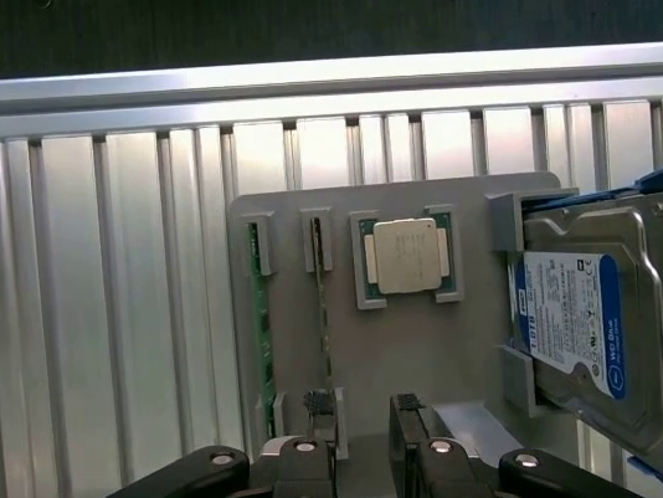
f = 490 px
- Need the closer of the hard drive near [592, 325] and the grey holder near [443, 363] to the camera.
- The hard drive
